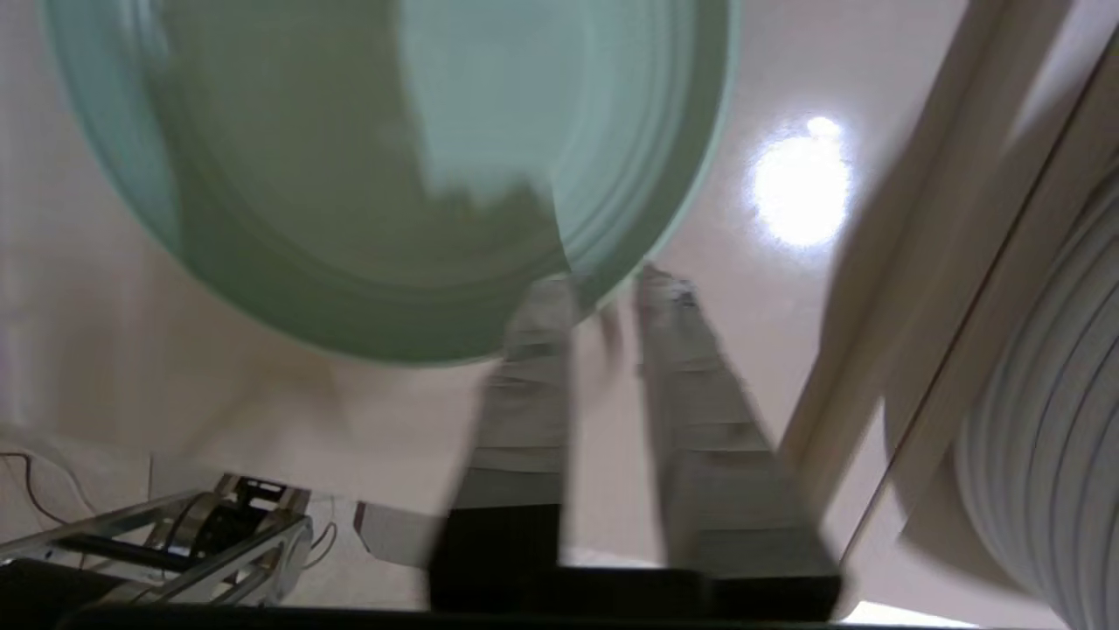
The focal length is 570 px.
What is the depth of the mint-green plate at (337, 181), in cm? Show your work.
Physical size ~ 18.7 cm
Endpoints: (114, 181), (697, 181)
Size in the image = 697 - 114 = 583 px
Distance = focal length * physical size / size in the image = 570 * 18.7 / 583 = 18.3 cm
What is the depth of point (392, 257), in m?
0.20
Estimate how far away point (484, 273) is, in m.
0.20
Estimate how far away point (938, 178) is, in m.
0.18
